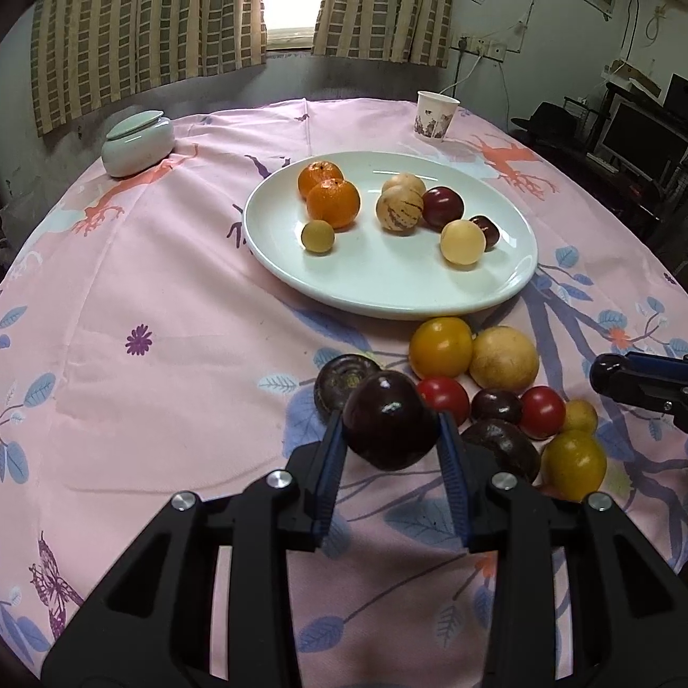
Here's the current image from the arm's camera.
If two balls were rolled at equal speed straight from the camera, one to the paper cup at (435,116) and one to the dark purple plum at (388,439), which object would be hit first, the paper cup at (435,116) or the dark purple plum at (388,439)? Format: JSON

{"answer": "the dark purple plum"}

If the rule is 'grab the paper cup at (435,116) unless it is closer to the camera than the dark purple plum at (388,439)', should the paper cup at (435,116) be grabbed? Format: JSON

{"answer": "yes"}

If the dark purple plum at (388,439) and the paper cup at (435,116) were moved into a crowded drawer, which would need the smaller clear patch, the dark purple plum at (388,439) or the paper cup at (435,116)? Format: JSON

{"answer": "the dark purple plum"}

